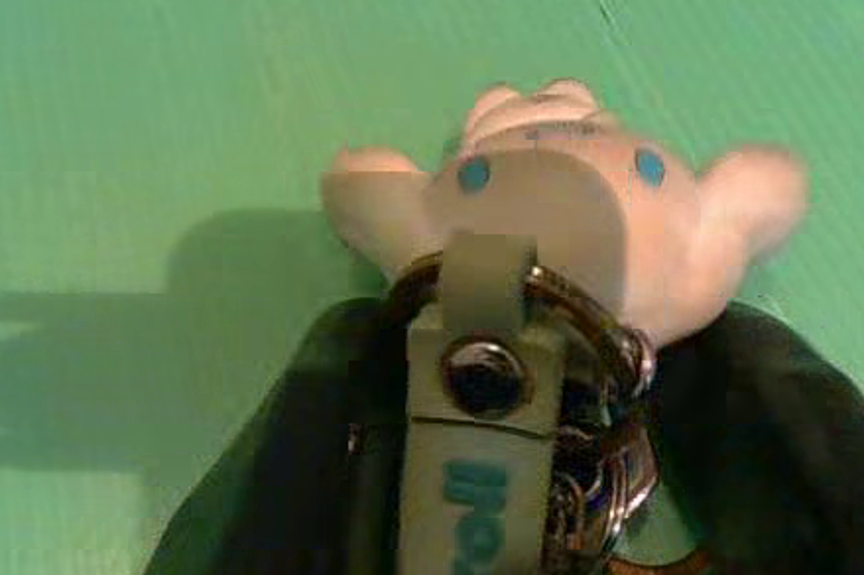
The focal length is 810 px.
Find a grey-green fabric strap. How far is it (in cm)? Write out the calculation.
Pixel: (477, 473)
Edges: (401, 484), (545, 492)
Span in the image = √((545 − 401)² + (492 − 484)²) = 144 px
Actual span ≈ 1.5 cm
Depth = focal length × actual span / span in the image = 810 × 1.5 / 144 = 8.4 cm
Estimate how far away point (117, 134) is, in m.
0.113
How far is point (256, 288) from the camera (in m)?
0.100
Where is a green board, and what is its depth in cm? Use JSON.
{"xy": [130, 8], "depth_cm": 12.4}
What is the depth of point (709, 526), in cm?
8.4
